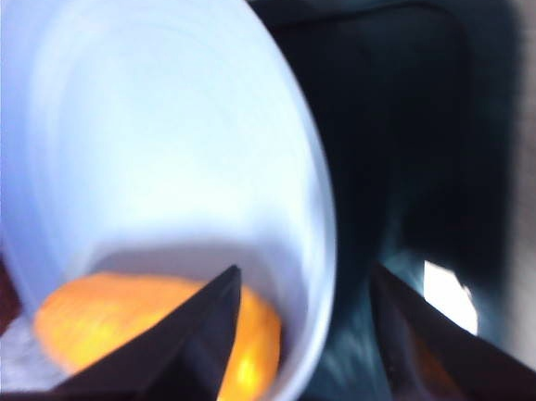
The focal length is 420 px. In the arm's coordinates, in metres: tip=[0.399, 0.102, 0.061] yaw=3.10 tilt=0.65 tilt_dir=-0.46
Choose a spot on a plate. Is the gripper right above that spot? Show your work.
Plate: at (319, 234)
Where the gripper would land: (354, 253)
Offset right in the image ≈ -0.008 m
Offset up in the image ≈ 0.008 m
Image right, in the arm's axes = (cos(yaw), sin(yaw)) = (cos(3.10), sin(3.10)) = (-0.999, 0.042)
Image up, in the arm's axes = (-sin(yaw), cos(yaw)) = (-0.042, -0.999)
Move = offset right × image right + offset up × image up = -0.008 × (-0.999, 0.042) + 0.008 × (-0.042, -0.999) = (0.008, -0.008) m
New position = tip + move = (0.399, 0.102) + (0.008, -0.008) = (0.407, 0.094) m
Length of the move = √(0.008² + (-0.008)²) = 0.011 m
Lined up (within 0.02 m)? 0.011 < 0.02, so yes
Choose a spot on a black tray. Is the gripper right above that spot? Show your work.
Black tray: at (417, 122)
Where the gripper would land: (354, 253)
Offset right in the image ≈ 0.021 m
Offset up in the image ≈ 0.046 m
Image right, in the arm's axes = (cos(yaw), sin(yaw)) = (cos(3.10), sin(3.10)) = (-0.999, 0.042)
Image up, in the arm's axes = (-sin(yaw), cos(yaw)) = (-0.042, -0.999)
Move = offset right × image right + offset up × image up = 0.021 × (-0.999, 0.042) + 0.046 × (-0.042, -0.999) = (-0.023, -0.045) m
New position = tip + move = (0.399, 0.102) + (-0.023, -0.045) = (0.376, 0.057) m
Length of the move = √((-0.023)² + (-0.045)²) = 0.051 m
Lined up (within 0.02 m)? 0.051 ≥ 0.02, so no
